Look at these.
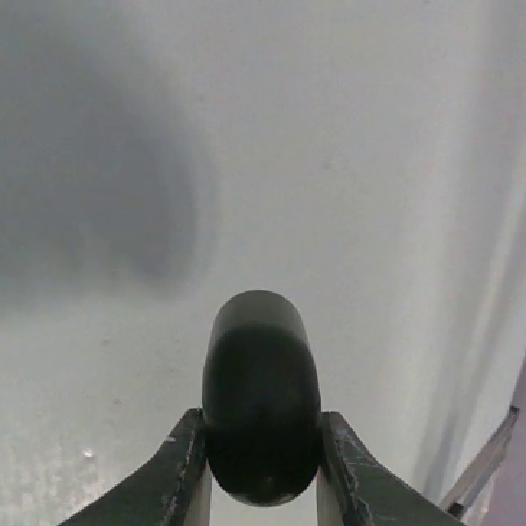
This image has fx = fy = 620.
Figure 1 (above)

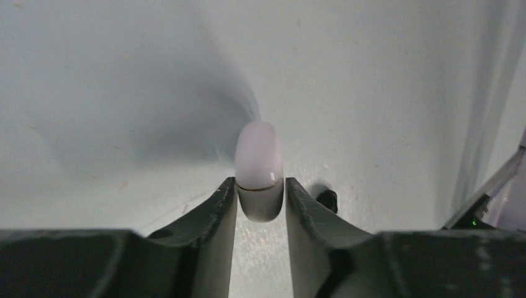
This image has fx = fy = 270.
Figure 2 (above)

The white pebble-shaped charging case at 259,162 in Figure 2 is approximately 23 mm in width.
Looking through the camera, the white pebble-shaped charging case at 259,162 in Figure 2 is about 127 mm away.
